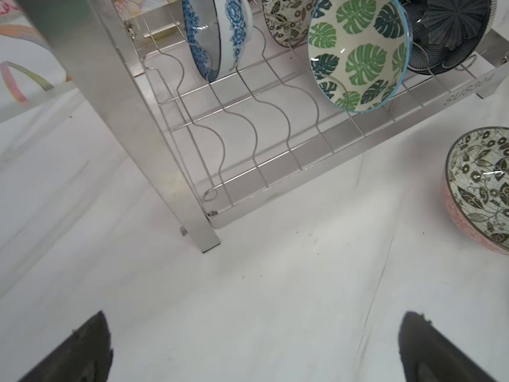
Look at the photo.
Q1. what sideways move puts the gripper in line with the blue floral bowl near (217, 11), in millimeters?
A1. Best guess: 33 millimeters left.

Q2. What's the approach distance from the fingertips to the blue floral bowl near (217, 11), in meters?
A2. That'd be 0.258 meters.

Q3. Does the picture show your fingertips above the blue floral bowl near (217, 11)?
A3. No.

